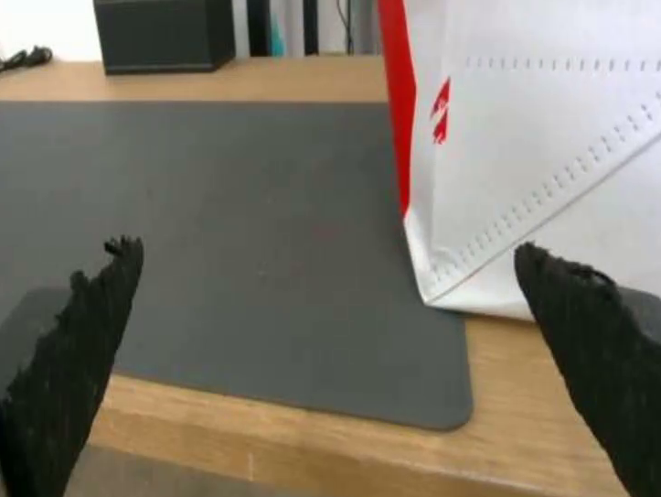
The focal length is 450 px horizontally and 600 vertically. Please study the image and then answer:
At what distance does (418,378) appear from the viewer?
0.22m

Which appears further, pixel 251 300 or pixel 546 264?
pixel 251 300

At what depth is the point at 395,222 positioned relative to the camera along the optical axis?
0.33m

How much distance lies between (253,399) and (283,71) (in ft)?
1.85

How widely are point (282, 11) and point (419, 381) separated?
1240 mm

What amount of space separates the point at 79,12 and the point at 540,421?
962 mm

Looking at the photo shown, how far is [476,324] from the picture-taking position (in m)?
0.25

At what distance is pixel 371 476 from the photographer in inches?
7.51

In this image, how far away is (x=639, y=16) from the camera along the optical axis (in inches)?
7.23

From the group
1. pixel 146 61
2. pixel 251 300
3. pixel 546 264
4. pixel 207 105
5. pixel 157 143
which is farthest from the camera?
pixel 146 61

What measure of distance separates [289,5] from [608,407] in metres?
1.40

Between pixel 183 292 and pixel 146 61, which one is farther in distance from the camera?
pixel 146 61

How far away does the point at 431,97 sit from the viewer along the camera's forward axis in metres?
0.23

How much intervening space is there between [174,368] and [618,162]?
0.717ft

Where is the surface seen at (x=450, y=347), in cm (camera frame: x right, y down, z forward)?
(6.2, 3.9, 23.8)

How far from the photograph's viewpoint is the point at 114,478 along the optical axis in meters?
1.15

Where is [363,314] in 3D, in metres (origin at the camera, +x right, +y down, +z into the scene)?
(0.018, 0.028, 0.255)

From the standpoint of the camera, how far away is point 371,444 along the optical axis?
19.4 centimetres

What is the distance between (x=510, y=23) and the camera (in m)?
0.20

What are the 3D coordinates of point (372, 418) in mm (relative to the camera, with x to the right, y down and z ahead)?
(19, 58, 202)

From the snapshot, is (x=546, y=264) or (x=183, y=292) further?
(x=183, y=292)

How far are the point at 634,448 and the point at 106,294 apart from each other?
115 millimetres

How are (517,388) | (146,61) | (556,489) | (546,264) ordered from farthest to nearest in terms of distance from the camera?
(146,61) → (517,388) → (556,489) → (546,264)
